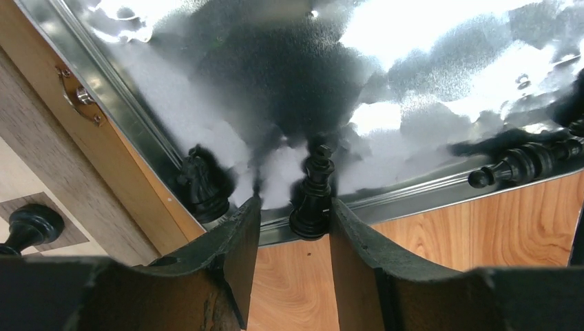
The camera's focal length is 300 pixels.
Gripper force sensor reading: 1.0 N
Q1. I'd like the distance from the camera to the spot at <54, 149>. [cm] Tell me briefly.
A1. 11.3 cm, roughly.

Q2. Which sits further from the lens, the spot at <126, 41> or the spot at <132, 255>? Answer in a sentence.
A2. The spot at <132, 255> is farther.

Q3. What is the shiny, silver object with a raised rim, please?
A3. A metal tray

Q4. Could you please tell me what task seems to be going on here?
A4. The robot seems to be moving a chess piece into or out of a metal tray.

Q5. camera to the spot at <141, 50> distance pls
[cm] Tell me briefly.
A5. Depth: 10.9 cm.

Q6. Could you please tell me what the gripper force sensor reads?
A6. 1.0 N

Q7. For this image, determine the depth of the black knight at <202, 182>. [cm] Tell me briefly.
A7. Roughly 13.6 cm from the viewpoint.

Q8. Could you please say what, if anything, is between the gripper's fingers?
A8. A black chess piece

